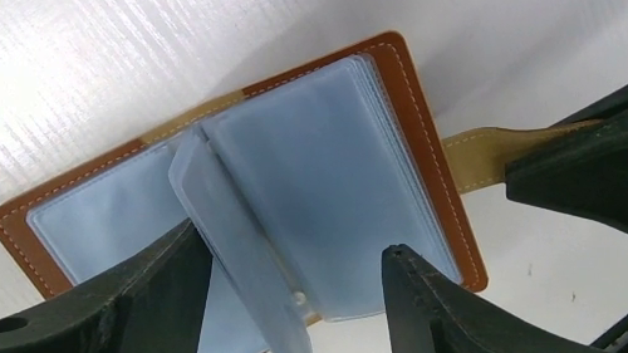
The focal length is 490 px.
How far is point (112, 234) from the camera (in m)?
0.17
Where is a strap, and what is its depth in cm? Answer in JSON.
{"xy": [479, 155], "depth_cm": 16.2}
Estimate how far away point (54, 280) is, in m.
0.18
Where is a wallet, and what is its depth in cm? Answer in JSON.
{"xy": [303, 171], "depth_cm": 16.5}
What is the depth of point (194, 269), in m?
0.13
